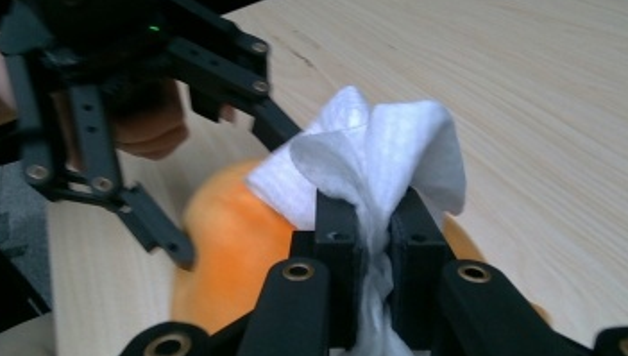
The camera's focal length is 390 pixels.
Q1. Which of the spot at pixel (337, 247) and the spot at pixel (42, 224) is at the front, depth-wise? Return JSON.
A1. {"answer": "spot at pixel (337, 247)"}

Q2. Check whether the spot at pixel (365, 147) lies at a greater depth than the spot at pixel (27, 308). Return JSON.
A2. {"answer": false}

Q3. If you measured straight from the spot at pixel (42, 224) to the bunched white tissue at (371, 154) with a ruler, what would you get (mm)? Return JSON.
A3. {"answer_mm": 1500}

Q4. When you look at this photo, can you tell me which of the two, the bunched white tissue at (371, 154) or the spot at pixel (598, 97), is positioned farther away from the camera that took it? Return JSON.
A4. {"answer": "spot at pixel (598, 97)"}

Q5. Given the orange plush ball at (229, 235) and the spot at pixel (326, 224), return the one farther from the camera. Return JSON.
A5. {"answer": "orange plush ball at (229, 235)"}

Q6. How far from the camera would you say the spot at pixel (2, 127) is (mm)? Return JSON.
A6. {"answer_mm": 261}

